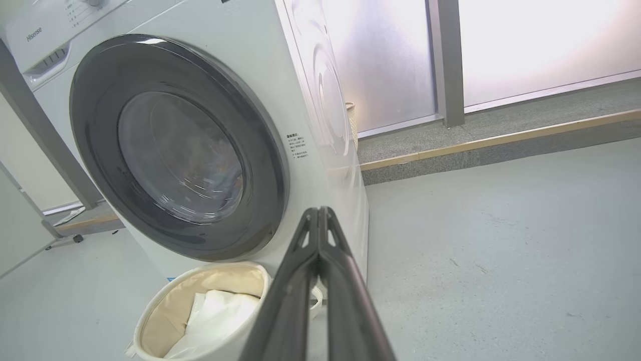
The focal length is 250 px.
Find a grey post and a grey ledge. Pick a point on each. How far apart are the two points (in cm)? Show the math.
Grey post: at (447, 60), depth ≈ 111.9 cm
Grey ledge: at (526, 108), depth ≈ 117.0 cm
Gap in the image plane ≈ 46.5 cm
Depth gap = 117.0 - 111.9 = 5.1 cm
Distance = √(gap in the image plane² + depth gap²) = √(46.5² + 5.1²) = 46.8 cm
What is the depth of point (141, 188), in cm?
58.6
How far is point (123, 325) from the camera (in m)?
0.838
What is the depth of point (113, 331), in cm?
82.8
